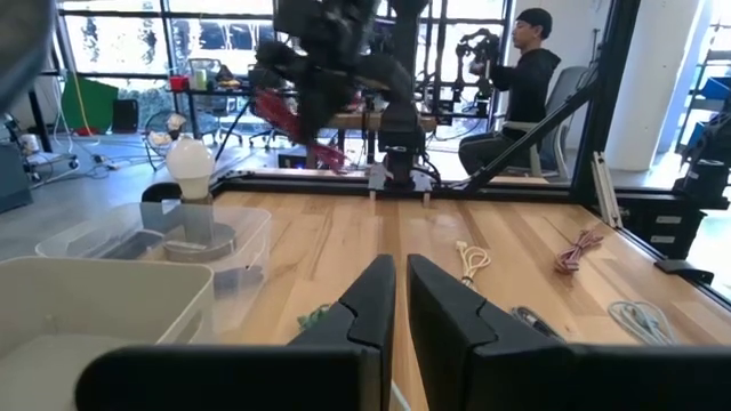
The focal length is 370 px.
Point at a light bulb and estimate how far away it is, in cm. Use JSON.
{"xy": [189, 159], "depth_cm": 46.6}
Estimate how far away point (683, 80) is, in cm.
350.0
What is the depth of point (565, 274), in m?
0.48
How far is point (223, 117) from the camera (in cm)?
387.5
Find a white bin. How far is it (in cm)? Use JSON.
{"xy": [85, 307], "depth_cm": 31.9}
